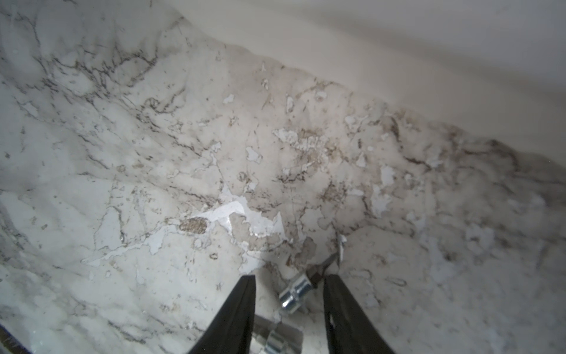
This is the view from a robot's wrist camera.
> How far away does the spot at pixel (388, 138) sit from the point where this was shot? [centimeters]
8.9 cm
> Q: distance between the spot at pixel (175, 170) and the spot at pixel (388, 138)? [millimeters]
112 mm
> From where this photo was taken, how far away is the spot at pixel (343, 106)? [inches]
3.6 in
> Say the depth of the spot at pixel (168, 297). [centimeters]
12.0 cm
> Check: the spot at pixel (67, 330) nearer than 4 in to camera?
no
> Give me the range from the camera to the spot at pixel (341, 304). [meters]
0.076 m
